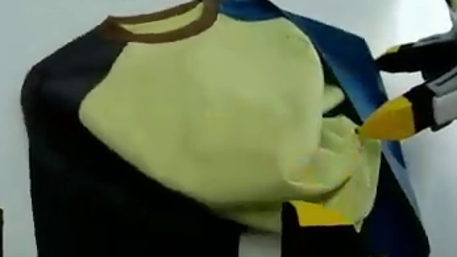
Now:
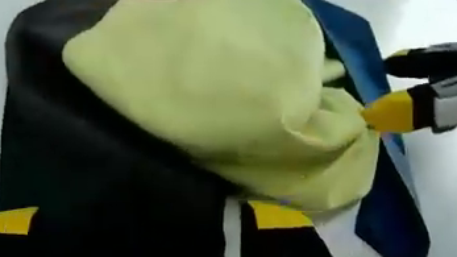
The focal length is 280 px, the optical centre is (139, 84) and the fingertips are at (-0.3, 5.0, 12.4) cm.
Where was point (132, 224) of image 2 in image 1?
out of view
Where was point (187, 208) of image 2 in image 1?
[206, 248]
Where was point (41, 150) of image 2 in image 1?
[69, 209]
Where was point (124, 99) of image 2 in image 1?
[140, 154]
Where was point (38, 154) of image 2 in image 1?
[67, 213]
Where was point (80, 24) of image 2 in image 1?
[92, 77]
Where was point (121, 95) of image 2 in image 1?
[138, 151]
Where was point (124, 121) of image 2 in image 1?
[143, 178]
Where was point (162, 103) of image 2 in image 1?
[175, 154]
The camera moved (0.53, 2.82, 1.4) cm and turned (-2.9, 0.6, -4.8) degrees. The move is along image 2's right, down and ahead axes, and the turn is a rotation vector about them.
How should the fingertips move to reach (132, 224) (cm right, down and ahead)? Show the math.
Match in image 1: out of view, so can't triangulate
Depth: about 12.9 cm
Right of the camera: about -0.3 cm
Down from the camera: about 7.1 cm
From the fingertips = (right, down, depth) - fingertips = (-0.3, 7.1, 12.9) - (-0.3, 5.0, 12.4) = (0.0, 2.1, 0.5) cm
Would closing now pinch that exact spot? no
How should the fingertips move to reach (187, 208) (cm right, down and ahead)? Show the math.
Match in image 1: (206, 248)
Lens distortion: too large to triangulate
Depth: about 13.8 cm
Right of the camera: about 2.6 cm
Down from the camera: about 6.7 cm
From the fingertips = (right, down, depth) - fingertips = (2.6, 6.7, 13.8) - (-0.3, 5.0, 12.4) = (2.9, 1.7, 1.4) cm
Would closing now pinch that exact spot? maybe
